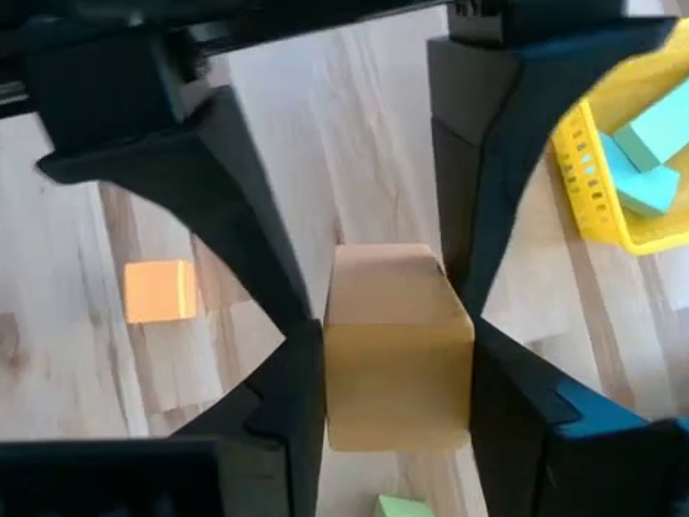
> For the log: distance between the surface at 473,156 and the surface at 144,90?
about 7.1 centimetres
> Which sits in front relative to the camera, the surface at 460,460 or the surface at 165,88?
the surface at 165,88
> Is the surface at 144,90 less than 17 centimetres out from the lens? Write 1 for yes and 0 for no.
1
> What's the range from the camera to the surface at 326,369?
about 9.2 centimetres
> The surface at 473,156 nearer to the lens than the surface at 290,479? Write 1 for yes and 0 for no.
0
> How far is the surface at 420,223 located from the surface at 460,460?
about 14.2 centimetres
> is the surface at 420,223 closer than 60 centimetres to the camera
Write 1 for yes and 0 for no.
1
